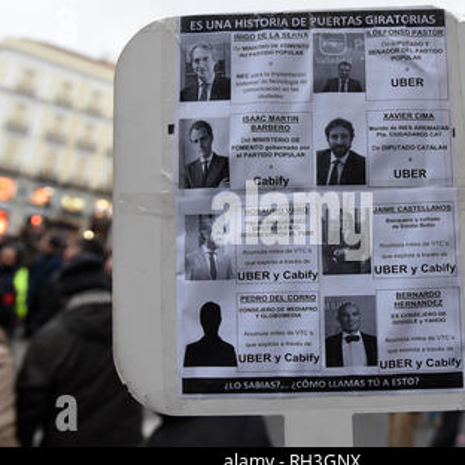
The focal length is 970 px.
The distance from the camera to the person in background near <78, 362> is 12.6 feet.
